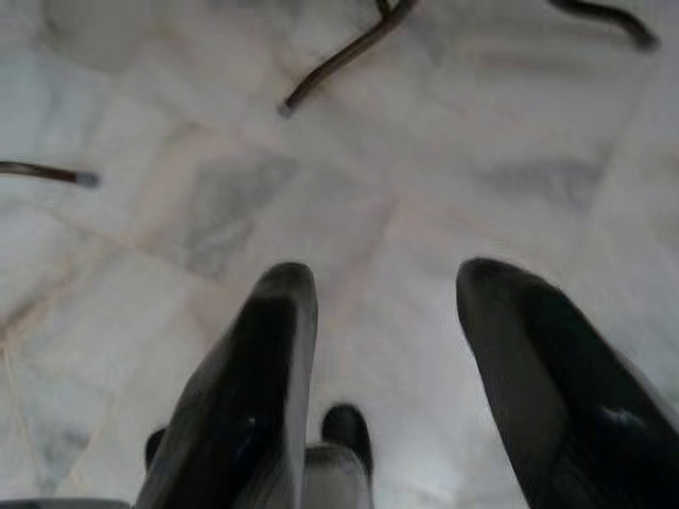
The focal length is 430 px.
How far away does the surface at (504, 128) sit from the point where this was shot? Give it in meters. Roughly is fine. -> Approx. 0.77m.
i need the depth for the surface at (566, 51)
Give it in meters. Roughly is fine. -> Approx. 0.83m.
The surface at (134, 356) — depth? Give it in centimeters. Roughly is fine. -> Approx. 70cm.
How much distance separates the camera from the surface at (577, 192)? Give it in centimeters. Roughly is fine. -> Approx. 69cm.
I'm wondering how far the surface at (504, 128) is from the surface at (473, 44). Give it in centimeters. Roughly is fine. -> Approx. 20cm.
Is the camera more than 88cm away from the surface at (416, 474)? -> No.
